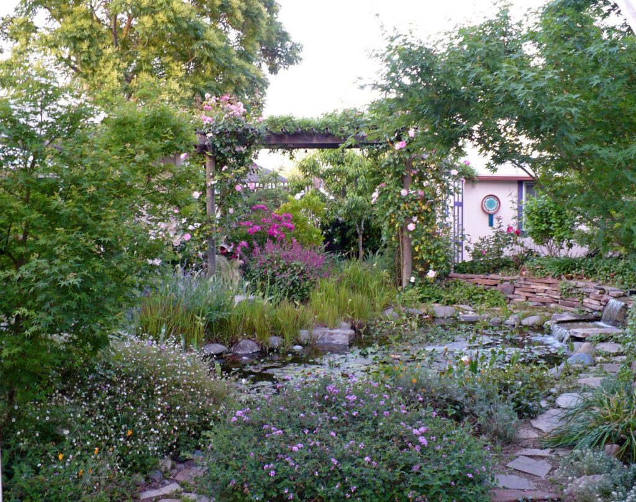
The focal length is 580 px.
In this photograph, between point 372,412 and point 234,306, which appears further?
point 234,306

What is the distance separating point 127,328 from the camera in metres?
3.62

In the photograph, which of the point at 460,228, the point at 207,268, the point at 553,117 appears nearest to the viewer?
the point at 553,117

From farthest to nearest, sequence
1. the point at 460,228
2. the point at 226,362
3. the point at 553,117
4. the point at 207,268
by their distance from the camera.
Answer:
1. the point at 460,228
2. the point at 207,268
3. the point at 226,362
4. the point at 553,117

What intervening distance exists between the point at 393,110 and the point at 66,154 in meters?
1.79

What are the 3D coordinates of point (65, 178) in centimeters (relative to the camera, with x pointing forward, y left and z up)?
(284, 124, 35)

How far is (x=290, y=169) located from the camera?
1596 centimetres

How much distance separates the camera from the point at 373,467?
2.39 m

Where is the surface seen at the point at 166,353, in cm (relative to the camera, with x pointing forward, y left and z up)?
(404, 106, -71)

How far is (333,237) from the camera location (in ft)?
44.8

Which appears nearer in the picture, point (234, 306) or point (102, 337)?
point (102, 337)

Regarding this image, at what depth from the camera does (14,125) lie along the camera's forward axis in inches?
111

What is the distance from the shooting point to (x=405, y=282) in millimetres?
9891

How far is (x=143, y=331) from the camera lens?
591 centimetres

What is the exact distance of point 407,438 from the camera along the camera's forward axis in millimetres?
2648

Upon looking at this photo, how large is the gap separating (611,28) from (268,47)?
18242mm

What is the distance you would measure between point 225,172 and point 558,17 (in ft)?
22.9

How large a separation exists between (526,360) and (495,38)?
3684 millimetres

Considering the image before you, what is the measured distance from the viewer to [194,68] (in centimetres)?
1650

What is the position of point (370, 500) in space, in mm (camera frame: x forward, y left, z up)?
(2355, -214, -1015)

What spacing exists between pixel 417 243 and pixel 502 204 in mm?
6580

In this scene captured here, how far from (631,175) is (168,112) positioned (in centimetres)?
250

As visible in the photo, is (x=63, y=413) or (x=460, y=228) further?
(x=460, y=228)
